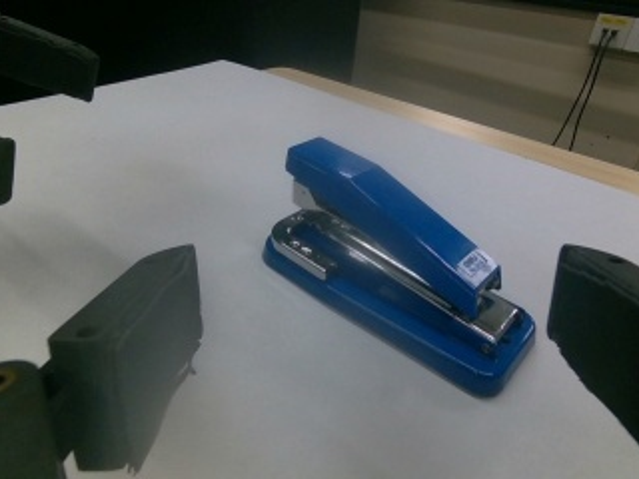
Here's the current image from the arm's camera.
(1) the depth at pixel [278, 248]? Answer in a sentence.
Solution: The distance between the lens and pixel [278, 248] is 220 mm.
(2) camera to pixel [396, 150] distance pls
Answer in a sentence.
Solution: The distance between the lens and pixel [396, 150] is 347 mm.
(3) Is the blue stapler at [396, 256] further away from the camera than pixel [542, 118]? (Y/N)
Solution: N.
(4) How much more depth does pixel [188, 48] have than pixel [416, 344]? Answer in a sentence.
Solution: Along the optical axis, pixel [188, 48] is offset behind pixel [416, 344] by 689 mm.
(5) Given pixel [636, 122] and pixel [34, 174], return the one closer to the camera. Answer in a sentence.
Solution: Out of pixel [636, 122] and pixel [34, 174], closest to the camera is pixel [34, 174].
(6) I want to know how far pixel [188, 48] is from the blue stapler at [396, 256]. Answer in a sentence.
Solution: From pixel [188, 48] to the blue stapler at [396, 256] it is 837 mm.
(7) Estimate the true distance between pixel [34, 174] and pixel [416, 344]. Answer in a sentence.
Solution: A string stretched from pixel [34, 174] to pixel [416, 344] would measure 279 mm.
